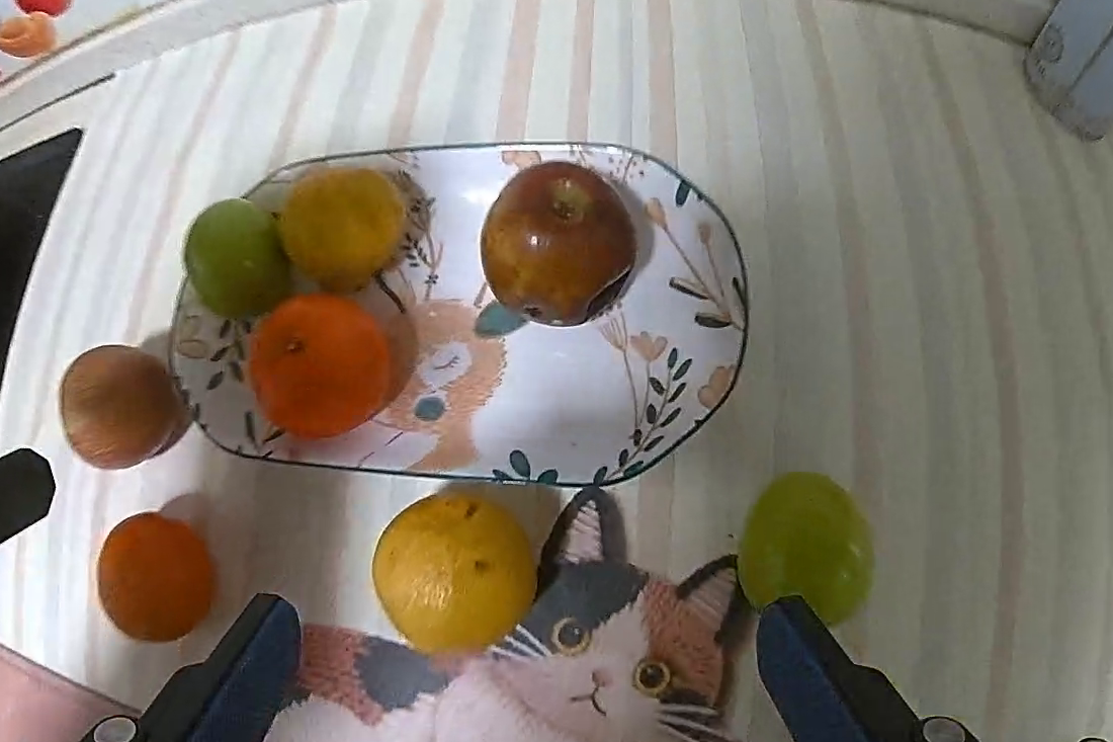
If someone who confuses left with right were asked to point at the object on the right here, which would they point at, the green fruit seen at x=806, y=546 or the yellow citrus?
the yellow citrus

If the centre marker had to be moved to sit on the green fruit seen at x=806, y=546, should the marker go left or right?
right

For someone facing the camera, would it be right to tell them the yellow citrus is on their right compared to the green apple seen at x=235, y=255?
no

